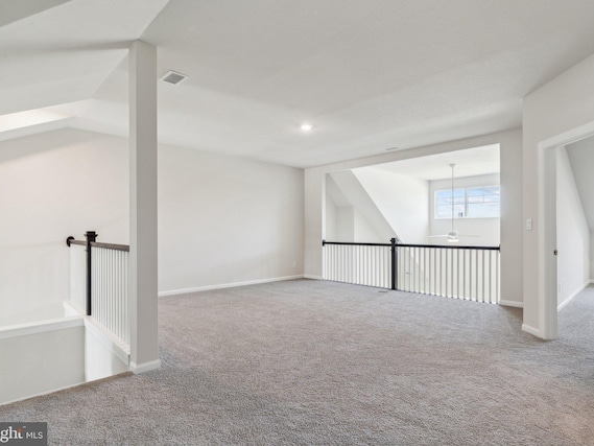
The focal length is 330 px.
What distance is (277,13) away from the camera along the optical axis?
7.28ft

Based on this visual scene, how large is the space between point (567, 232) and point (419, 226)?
457 cm

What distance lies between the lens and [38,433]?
1.86m

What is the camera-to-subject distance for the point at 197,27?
7.88 feet

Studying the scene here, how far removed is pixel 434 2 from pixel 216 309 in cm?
413

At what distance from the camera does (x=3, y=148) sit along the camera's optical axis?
4.24 metres

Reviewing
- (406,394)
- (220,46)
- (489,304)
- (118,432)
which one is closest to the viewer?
(118,432)

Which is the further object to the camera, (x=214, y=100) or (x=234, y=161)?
(x=234, y=161)

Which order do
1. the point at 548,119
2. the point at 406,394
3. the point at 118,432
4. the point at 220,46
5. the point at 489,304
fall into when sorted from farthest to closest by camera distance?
the point at 489,304 → the point at 548,119 → the point at 220,46 → the point at 406,394 → the point at 118,432

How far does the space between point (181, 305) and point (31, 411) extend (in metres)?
2.84

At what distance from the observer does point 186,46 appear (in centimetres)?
265

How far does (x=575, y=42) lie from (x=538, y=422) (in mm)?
2733

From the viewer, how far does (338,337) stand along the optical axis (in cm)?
340

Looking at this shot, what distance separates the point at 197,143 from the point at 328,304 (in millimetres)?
3342

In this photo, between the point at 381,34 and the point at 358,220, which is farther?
the point at 358,220

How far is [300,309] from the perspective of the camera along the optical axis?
15.1 ft

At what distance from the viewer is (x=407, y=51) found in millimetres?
2678

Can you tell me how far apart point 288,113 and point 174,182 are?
2.56m

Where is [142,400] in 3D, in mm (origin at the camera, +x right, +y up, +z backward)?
(-997, -1150, -2195)

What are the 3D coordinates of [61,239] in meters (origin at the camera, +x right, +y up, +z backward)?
(-3.18, -0.23, -4.63)

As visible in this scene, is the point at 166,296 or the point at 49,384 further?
the point at 166,296

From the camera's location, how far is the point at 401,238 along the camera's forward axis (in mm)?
8646

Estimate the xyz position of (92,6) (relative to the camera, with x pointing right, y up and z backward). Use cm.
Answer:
(-118, 124, -196)
